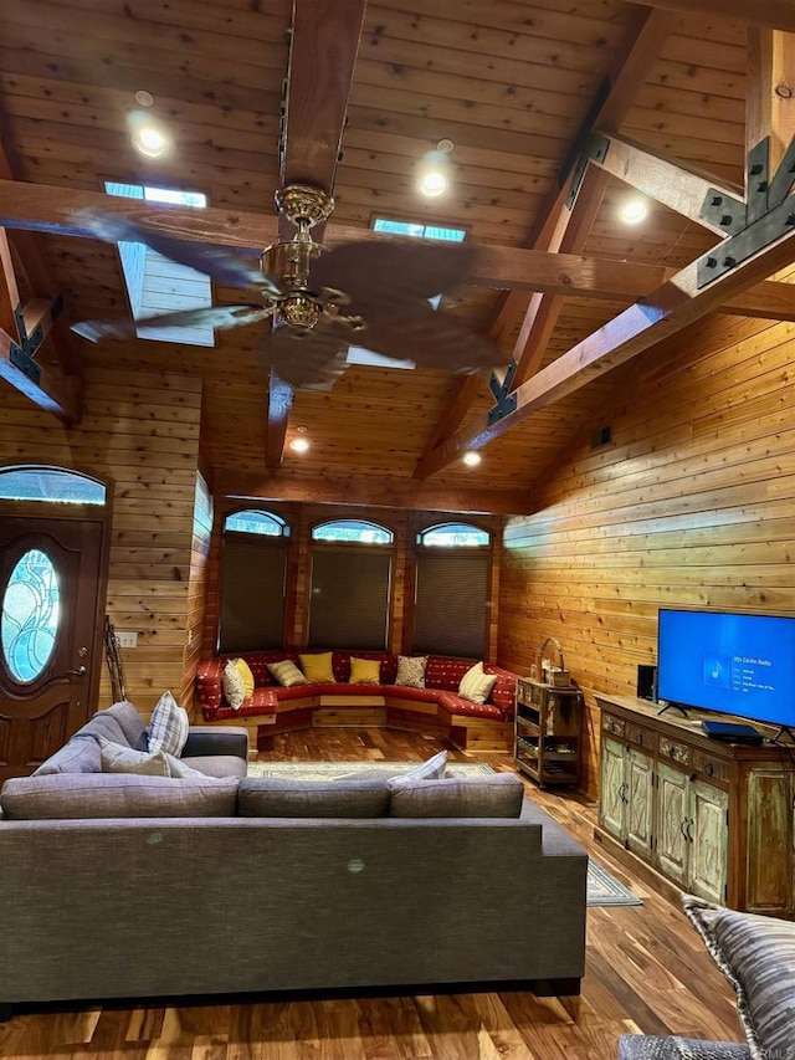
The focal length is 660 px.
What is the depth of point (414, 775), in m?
3.098
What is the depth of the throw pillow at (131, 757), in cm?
298.0
